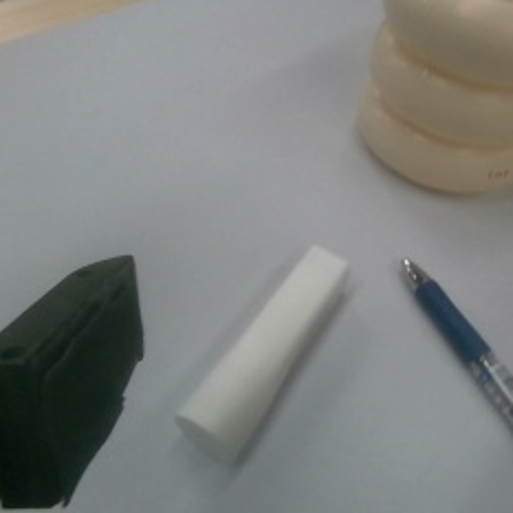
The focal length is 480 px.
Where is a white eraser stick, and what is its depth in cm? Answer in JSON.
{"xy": [263, 348], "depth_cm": 17.2}
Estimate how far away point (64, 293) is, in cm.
7.8
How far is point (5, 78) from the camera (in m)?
0.290
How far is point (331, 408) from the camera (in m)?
0.182
